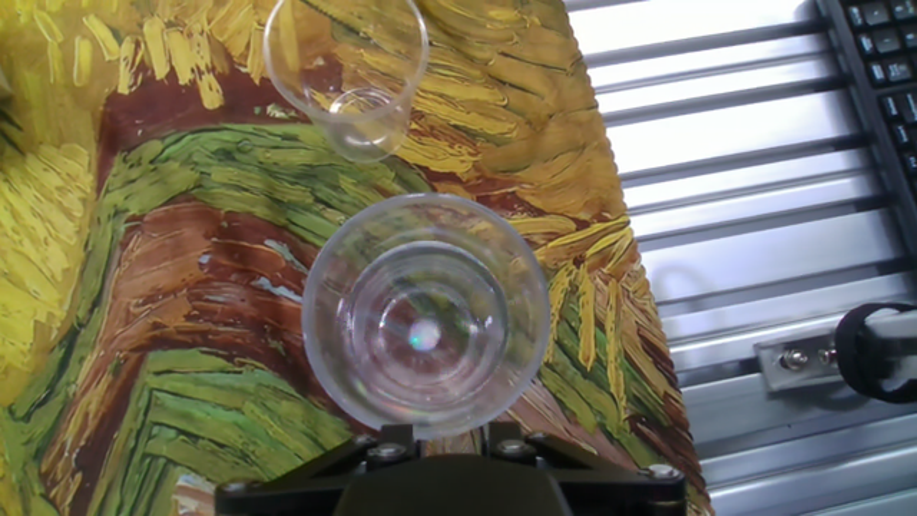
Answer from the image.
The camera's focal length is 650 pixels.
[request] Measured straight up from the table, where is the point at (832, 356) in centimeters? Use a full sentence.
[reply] Relative to the table, the height of the point at (832, 356) is 2.1 cm.
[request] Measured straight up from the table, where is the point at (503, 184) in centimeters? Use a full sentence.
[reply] The point at (503, 184) is 0.0 cm above the table.
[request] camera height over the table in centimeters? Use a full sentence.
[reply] The camera is 36.9 cm above the table.
